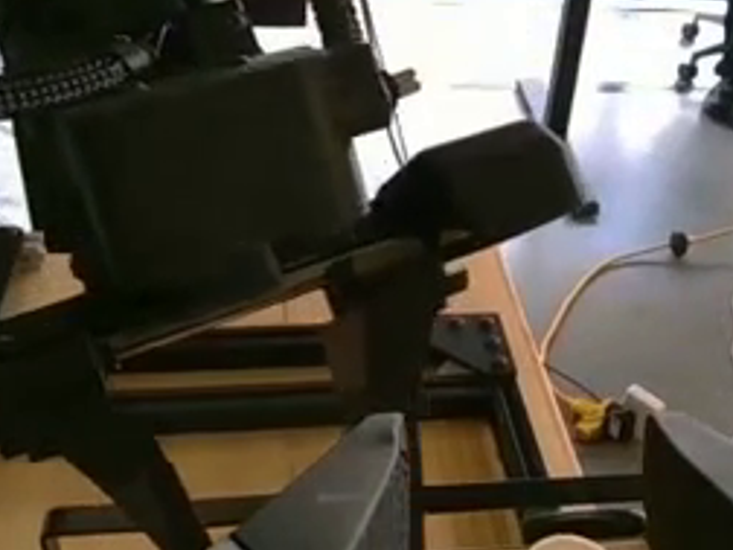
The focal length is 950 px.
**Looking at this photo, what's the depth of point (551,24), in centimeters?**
327.5

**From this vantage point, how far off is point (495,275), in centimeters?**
68.5

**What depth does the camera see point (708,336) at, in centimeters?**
197.0

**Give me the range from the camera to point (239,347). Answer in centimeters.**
59.9

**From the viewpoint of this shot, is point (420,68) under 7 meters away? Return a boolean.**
true

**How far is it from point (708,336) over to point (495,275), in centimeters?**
144.2

